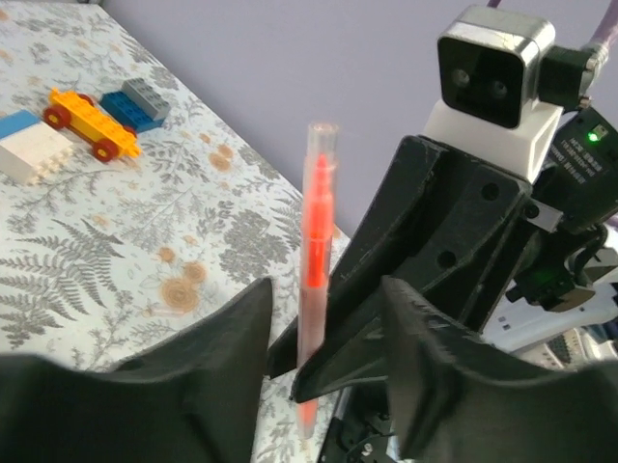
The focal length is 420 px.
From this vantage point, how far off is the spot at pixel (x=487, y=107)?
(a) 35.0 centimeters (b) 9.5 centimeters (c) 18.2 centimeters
c
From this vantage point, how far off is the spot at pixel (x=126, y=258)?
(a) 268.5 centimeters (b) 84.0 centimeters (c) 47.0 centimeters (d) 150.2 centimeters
c
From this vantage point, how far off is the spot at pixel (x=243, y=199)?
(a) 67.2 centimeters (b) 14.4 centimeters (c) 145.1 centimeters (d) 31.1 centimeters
a
